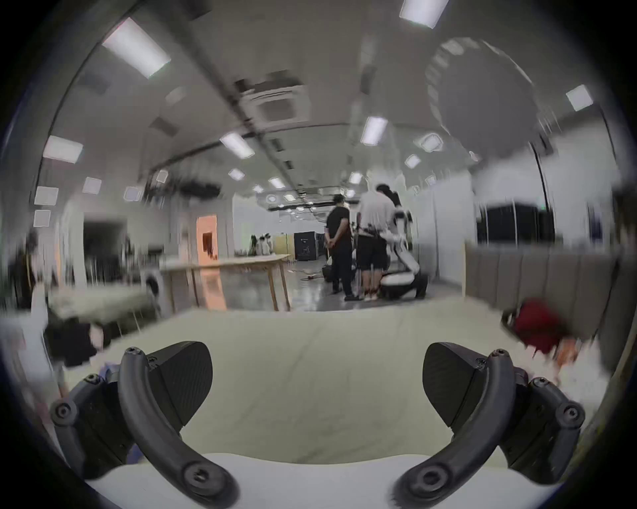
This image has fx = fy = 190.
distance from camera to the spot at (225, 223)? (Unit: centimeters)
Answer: 573.9
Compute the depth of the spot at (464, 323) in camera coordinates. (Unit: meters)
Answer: 0.583
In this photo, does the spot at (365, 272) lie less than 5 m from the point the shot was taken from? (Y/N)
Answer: Y
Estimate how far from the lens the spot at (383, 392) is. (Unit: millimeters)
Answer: 390
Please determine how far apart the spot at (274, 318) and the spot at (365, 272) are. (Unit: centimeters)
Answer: 172.3
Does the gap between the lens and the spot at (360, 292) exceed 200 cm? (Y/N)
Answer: Y
